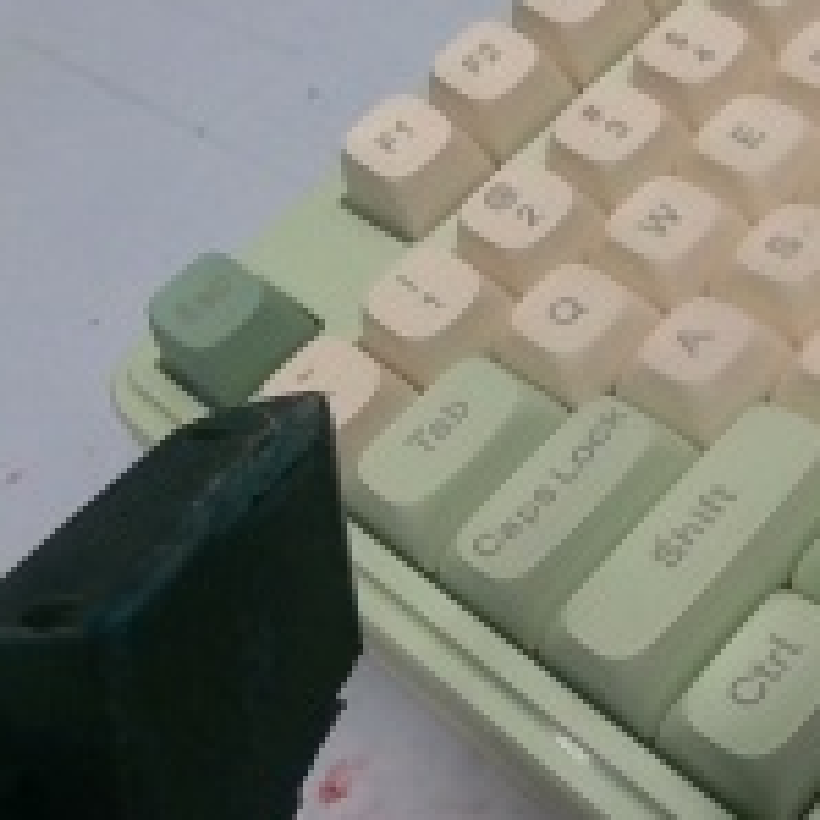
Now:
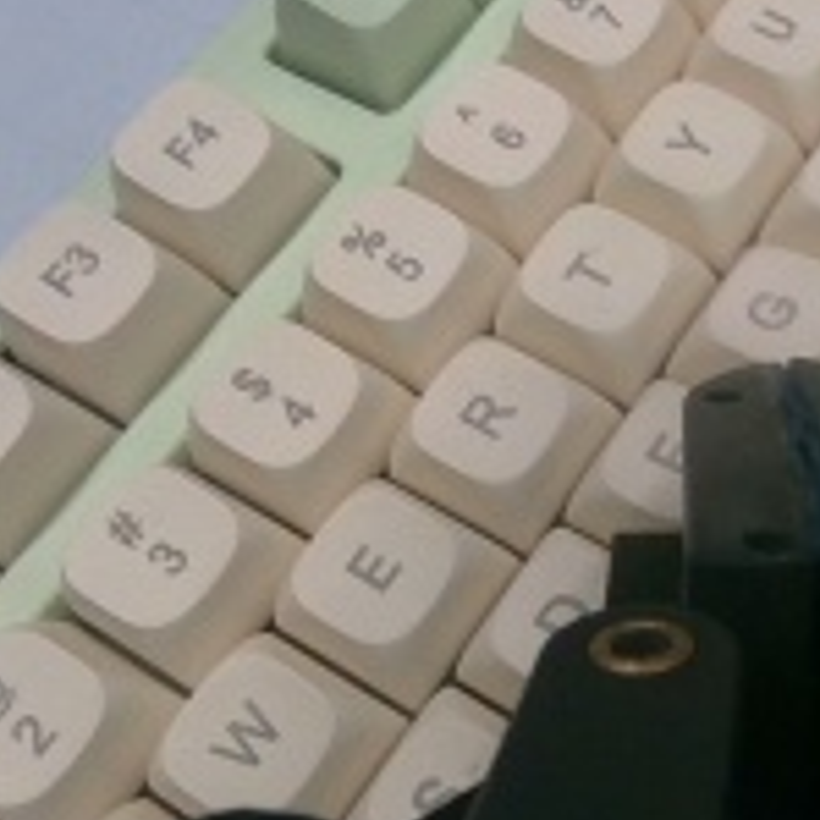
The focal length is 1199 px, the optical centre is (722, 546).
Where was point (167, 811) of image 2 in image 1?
[603, 273]
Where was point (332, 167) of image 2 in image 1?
out of view
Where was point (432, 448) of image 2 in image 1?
[792, 73]
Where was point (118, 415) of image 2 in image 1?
[580, 76]
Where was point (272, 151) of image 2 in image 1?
out of view
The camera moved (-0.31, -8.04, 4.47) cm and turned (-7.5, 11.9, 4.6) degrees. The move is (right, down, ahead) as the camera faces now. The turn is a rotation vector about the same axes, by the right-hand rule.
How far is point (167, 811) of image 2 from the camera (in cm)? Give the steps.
In image 1: (603, 273)
Lens distortion: small
Corrected for the turn = (603, 273) rotated by (7.5, -11.9, -4.6) degrees = (301, 106)
Disparity in y = 106 - 811 = -705 px
Pixels from centre = 106 - 546 = -440 px
Depth = (focal length × move down - pixels from centre × move ahead) / disparity = (1199 × (-8.04) - (-440) × 4.47) / (-705) = (-9639.96 - (-1966.8)) / (-705) = -7673.16 / (-705) = 10.9 cm
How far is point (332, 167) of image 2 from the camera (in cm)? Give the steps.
In image 1: out of view, so can't triangulate
Estimated depth ≈ 13.8 cm
